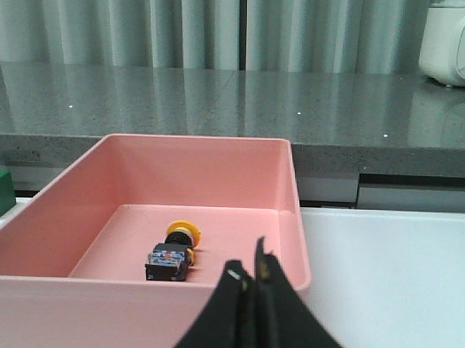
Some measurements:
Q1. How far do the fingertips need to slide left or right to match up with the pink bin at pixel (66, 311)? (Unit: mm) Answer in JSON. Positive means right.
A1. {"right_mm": -121}

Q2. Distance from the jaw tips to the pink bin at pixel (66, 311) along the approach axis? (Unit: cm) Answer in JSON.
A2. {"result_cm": 14.1}

